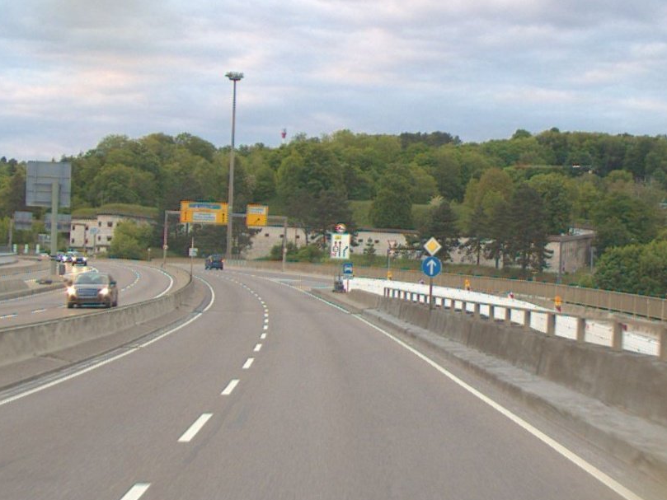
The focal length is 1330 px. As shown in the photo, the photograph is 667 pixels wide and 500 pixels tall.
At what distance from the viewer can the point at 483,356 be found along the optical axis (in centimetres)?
2553

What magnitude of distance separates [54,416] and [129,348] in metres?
15.2

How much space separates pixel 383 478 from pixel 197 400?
297 inches

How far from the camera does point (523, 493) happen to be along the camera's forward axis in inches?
394

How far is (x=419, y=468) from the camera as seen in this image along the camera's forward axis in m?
11.3

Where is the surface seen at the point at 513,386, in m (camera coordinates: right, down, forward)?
(2.68, 1.94, 19.76)

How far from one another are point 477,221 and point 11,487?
30575mm

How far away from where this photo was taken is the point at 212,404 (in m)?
17.4

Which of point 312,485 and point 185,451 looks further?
point 185,451

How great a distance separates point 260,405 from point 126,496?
747 cm

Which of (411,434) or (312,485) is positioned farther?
(411,434)

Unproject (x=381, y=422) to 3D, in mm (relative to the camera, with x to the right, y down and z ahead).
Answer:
(555, 1889, 15252)

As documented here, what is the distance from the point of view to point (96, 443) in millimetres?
13043

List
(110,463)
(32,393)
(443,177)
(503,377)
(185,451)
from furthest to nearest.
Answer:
(443,177)
(503,377)
(32,393)
(185,451)
(110,463)

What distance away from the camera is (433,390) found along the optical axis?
20142mm

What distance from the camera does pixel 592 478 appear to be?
10757mm

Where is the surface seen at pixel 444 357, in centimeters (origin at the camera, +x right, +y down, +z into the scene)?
(237, 217, 2820)

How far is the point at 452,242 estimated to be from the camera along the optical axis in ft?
131

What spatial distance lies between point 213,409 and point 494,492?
7211mm

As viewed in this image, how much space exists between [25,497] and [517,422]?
7.15 meters

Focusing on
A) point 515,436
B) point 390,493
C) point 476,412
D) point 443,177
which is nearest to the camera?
point 390,493

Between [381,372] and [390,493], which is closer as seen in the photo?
[390,493]

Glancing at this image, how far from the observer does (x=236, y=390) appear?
19.6 m
